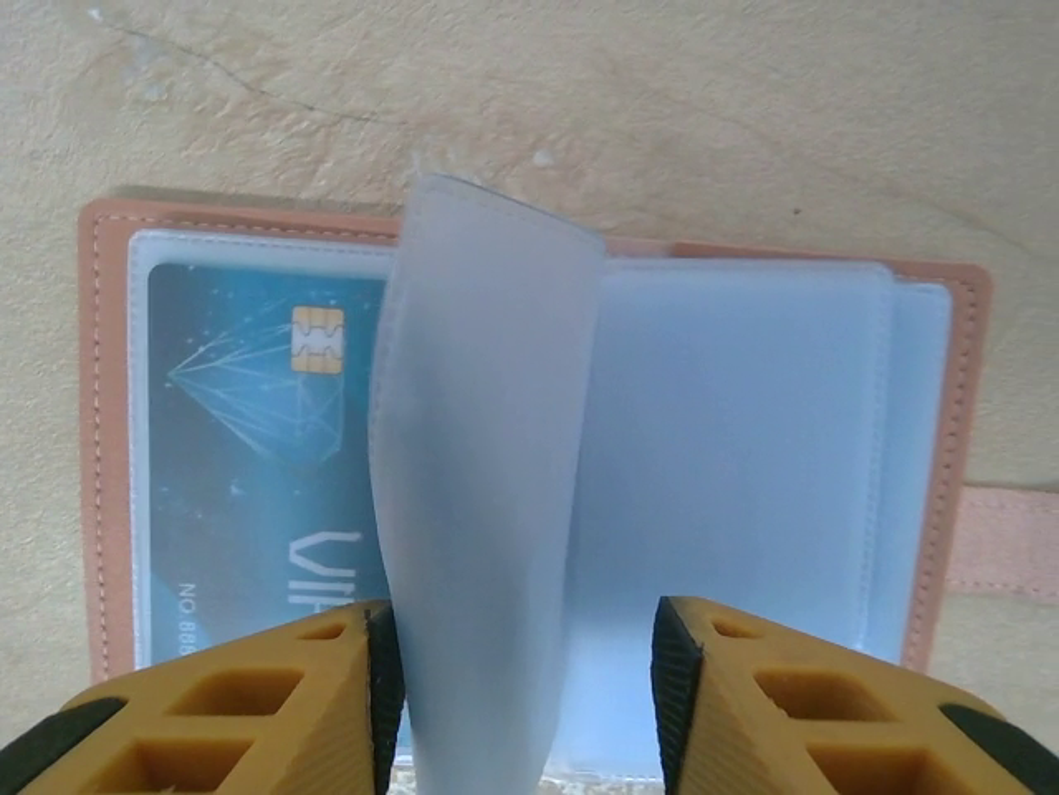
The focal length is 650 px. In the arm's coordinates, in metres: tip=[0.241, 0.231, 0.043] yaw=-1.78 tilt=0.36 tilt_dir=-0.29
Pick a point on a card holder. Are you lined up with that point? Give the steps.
Card holder: pixel (945, 497)
Spot straight below the gripper: (529, 605)
Offset right in the picture: about 0.081 m
Offset up in the picture: about 0.010 m
Picture right, in the arm's axes = (cos(yaw), sin(yaw)) = (cos(-1.78), sin(-1.78)) = (-0.208, -0.978)
Picture up, in the arm's axes = (-sin(yaw), cos(yaw)) = (0.978, -0.208)
Move = offset right * picture right + offset up * picture up = 0.081 * (-0.208, -0.978) + 0.010 * (0.978, -0.208) = (-0.007, -0.081) m
New position = tip + move = (0.241, 0.231) + (-0.007, -0.081) = (0.234, 0.150) m
Distance to move = sqrt((-0.007)^2 + (-0.081)^2) = 0.081 m
Lined up (within 0.02 m)? 0.081 >= 0.02, so no
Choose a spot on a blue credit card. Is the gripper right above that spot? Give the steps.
Blue credit card: pixel (247, 431)
Spot straight below the gripper: (529, 605)
Offset right in the picture: about -0.048 m
Offset up in the picture: about 0.026 m
Picture right, in the arm's axes = (cos(yaw), sin(yaw)) = (cos(-1.78), sin(-1.78)) = (-0.208, -0.978)
Picture up, in the arm's axes = (-sin(yaw), cos(yaw)) = (0.978, -0.208)
Move = offset right * picture right + offset up * picture up = -0.048 * (-0.208, -0.978) + 0.026 * (0.978, -0.208) = (0.035, 0.042) m
New position = tip + move = (0.241, 0.231) + (0.035, 0.042) = (0.276, 0.273) m
Distance to move = sqrt(0.035^2 + 0.042^2) = 0.055 m
Lined up (within 0.02 m)? 0.055 >= 0.02, so no
